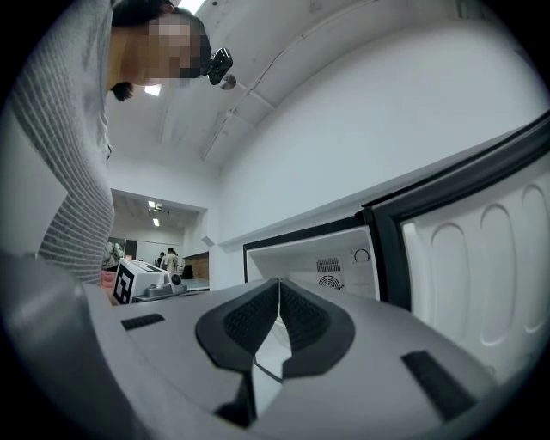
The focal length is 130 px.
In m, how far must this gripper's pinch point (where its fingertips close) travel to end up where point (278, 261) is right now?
0.423

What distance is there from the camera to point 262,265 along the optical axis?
45.6cm

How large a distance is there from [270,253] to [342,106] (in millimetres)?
1296

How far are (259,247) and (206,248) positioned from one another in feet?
9.999

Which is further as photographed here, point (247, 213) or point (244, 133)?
point (244, 133)

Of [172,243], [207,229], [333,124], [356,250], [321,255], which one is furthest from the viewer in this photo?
[172,243]

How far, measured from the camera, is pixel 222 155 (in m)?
2.442

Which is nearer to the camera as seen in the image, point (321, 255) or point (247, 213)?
point (321, 255)

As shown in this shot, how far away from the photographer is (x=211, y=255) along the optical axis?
2187 mm

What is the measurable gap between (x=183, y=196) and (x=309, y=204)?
2.239m

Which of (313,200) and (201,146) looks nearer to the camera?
(313,200)

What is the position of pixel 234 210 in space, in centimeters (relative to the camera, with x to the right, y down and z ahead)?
(-66.1, -9.4, 187.5)

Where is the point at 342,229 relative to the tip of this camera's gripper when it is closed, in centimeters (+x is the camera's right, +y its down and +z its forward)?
(12.0, -2.9, 11.1)

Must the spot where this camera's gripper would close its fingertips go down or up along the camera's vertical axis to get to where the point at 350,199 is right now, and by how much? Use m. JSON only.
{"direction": "up", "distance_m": 0.167}

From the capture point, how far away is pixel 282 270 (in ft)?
1.687

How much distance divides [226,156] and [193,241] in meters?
3.059

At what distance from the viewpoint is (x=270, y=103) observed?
4.972 ft

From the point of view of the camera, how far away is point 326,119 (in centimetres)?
97.0

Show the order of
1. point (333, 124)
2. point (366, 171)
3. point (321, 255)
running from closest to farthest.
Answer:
point (321, 255) < point (366, 171) < point (333, 124)

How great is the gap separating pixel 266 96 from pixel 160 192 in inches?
89.05

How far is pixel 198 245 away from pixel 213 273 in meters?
1.784

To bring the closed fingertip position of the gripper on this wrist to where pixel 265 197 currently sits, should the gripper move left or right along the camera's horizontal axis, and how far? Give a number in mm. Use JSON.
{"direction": "left", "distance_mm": 140}

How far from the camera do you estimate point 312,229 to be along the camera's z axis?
268 mm

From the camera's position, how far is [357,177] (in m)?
0.756

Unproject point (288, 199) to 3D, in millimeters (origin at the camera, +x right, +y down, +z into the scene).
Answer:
(85, -149, 1153)

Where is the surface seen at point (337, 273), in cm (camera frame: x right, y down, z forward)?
(19.7, 19.3, 39.8)

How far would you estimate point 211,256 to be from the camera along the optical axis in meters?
2.178
